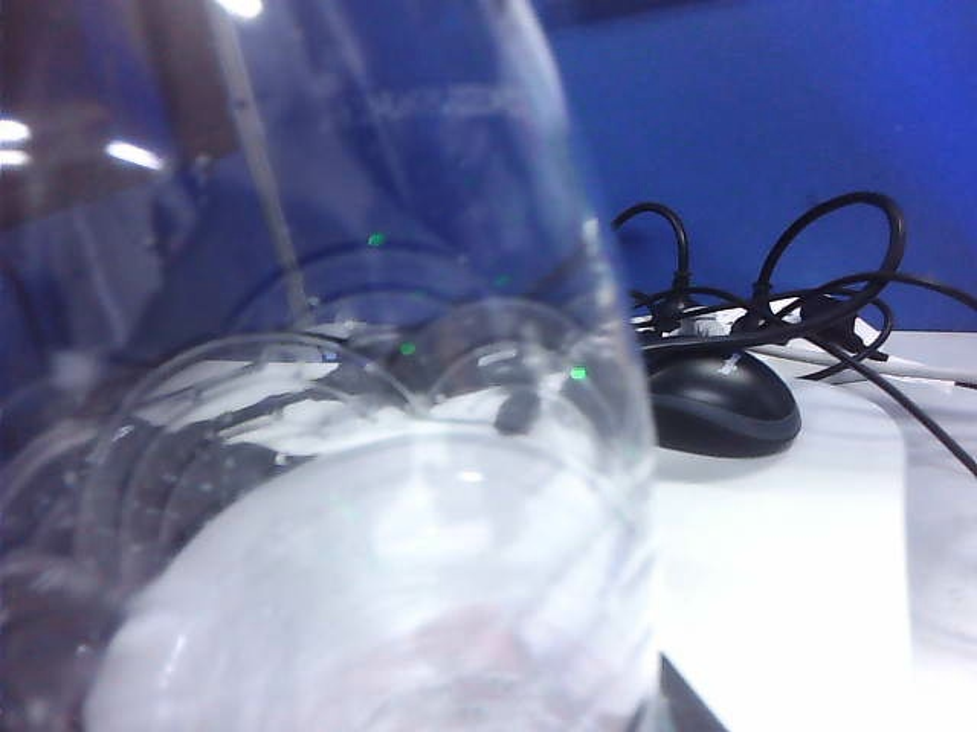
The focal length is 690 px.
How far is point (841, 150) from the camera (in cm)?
41.6
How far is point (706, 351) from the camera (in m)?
0.297
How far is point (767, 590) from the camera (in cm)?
23.1
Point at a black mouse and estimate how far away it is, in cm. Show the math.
Position in the image: (721, 404)
Endpoints: (652, 406), (795, 402)
Size in pixels = √((795 − 652)² + (406 − 402)²) = 143 px
Actual size ≈ 5.7 cm
Depth = focal length × actual size / size in pixels = 690 × 5.7 / 143 = 27.5 cm
